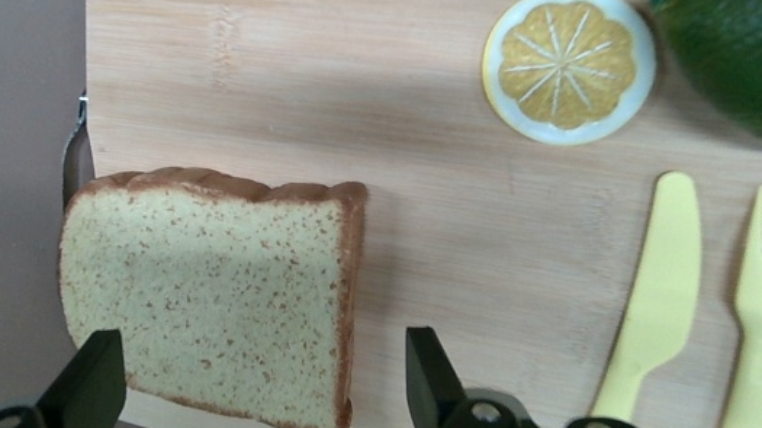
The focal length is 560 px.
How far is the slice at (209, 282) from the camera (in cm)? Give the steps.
Physical size ~ 11.2 cm
Opposite edges: (198, 407), (220, 173)
Size in pixels = sqrt((220 - 198)**2 + (407 - 173)**2) = 235 px
Depth = focal length * physical size / size in pixels = 560 * 11.2 / 235 = 26.7 cm
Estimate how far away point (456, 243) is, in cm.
23.0
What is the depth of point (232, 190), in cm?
23.8
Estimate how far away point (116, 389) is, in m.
0.147
